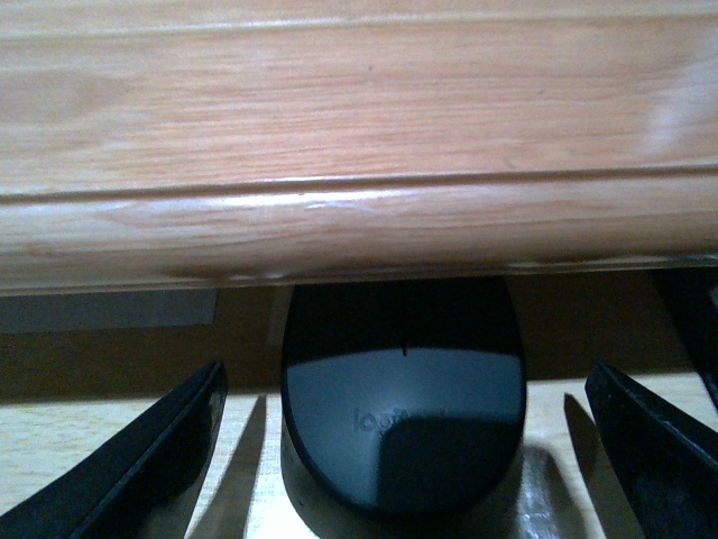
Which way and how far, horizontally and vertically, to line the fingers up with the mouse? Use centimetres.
0.2cm to the right; 0.2cm up
